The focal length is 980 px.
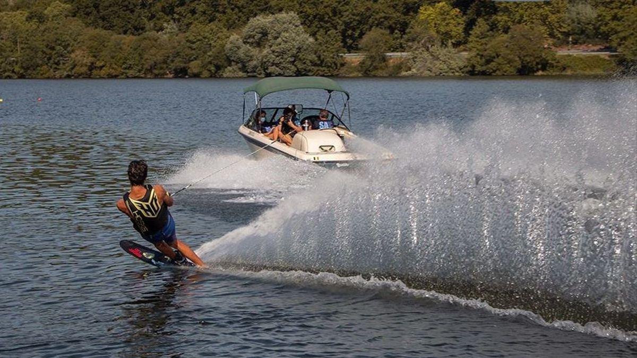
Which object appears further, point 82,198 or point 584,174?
point 82,198

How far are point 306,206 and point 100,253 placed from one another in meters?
3.77

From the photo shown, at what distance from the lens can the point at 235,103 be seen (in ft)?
215

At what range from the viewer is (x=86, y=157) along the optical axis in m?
31.6

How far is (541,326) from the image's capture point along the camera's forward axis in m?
11.3

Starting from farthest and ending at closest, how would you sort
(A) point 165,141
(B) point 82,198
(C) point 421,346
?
1. (A) point 165,141
2. (B) point 82,198
3. (C) point 421,346

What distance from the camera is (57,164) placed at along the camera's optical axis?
2941 cm

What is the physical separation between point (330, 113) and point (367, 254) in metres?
12.3

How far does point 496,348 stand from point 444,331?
2.66 feet

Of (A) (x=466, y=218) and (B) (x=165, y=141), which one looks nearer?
(A) (x=466, y=218)

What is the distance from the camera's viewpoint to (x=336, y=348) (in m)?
11.0

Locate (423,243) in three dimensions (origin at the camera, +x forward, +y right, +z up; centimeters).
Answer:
(1339, 144, -88)

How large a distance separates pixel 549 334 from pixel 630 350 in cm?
96

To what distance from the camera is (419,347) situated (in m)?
10.9

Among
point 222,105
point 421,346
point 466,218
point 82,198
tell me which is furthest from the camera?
point 222,105

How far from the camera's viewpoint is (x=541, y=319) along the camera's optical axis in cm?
1140

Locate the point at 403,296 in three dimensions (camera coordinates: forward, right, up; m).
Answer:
(12.64, 1.10, -1.52)

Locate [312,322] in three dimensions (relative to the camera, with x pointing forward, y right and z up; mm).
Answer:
(11891, -74, -1744)

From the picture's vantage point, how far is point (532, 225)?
12.2 meters

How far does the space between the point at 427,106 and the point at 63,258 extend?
4352 centimetres

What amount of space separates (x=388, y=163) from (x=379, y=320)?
13.3 ft

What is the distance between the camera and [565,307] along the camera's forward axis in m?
11.5

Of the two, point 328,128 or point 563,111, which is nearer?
point 328,128
